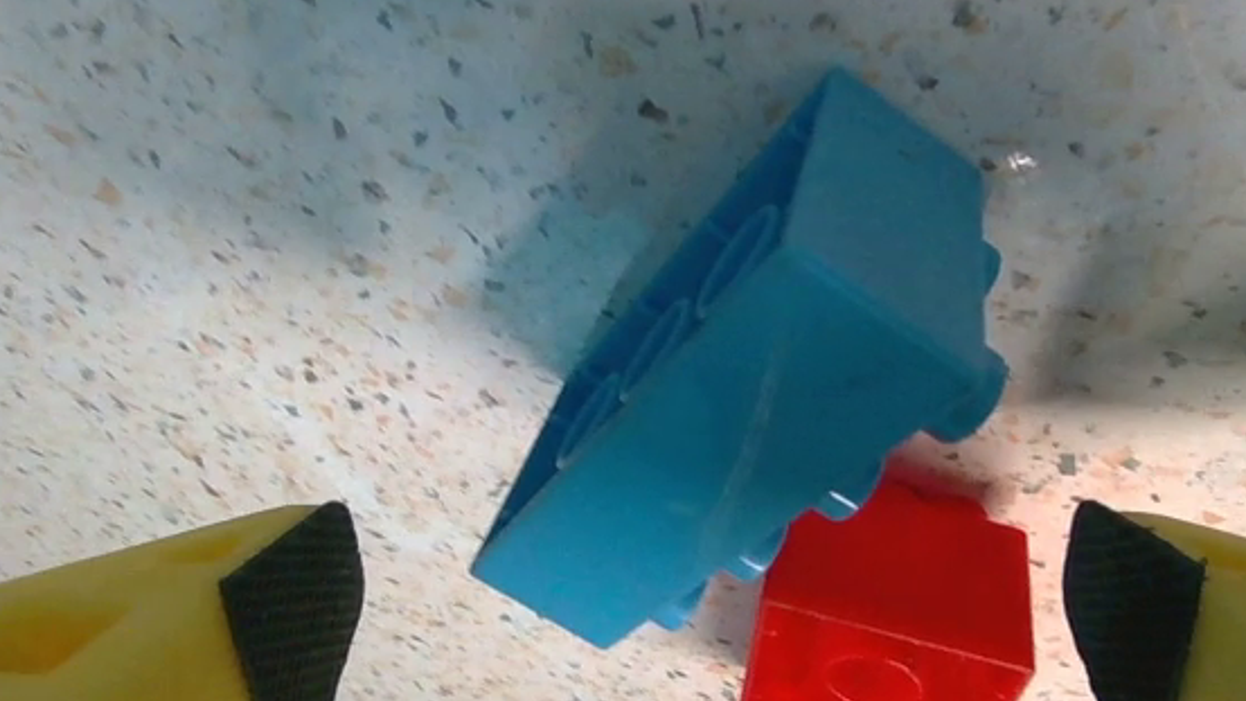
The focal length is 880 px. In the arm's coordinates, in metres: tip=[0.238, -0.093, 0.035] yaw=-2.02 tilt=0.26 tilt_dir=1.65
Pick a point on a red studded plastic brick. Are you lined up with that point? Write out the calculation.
Red studded plastic brick: at (893, 650)
Spot straight below the gripper: (712, 553)
Gap right in the picture ≈ 0.020 m
Gap up in the picture ≈ -0.017 m
Picture right, in the arm's axes = (cos(yaw), sin(yaw)) = (cos(-2.02), sin(-2.02)) = (-0.434, -0.901)
Picture up, in the arm's axes = (-sin(yaw), cos(yaw)) = (0.901, -0.434)
Move = gap right × picture right + gap up × picture up = 0.020 × (-0.434, -0.901) + (-0.017) × (0.901, -0.434) = (-0.024, -0.011) m
Goal = tip + move = (0.238, -0.093) + (-0.024, -0.011) = (0.214, -0.104) m
Distance to move = √((-0.024)² + (-0.011)²) = 0.026 m
Lined up (within 0.02 m)? 0.026 ≥ 0.02, so no
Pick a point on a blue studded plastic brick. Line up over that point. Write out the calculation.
Blue studded plastic brick: at (758, 370)
Spot straight below the gripper: (712, 553)
Gap right in the picture ≈ 0.005 m
Gap up in the picture ≈ 0.031 m
Picture right, in the arm's axes = (cos(yaw), sin(yaw)) = (cos(-2.02), sin(-2.02)) = (-0.434, -0.901)
Picture up, in the arm's axes = (-sin(yaw), cos(yaw)) = (0.901, -0.434)
Move = gap right × picture right + gap up × picture up = 0.005 × (-0.434, -0.901) + 0.031 × (0.901, -0.434) = (0.026, -0.018) m
Goal = tip + move = (0.238, -0.093) + (0.026, -0.018) = (0.264, -0.111) m
Distance to move = √(0.026² + (-0.018)²) = 0.032 m
Lined up before the move (within 0.02 m)? 0.032 ≥ 0.02, so no
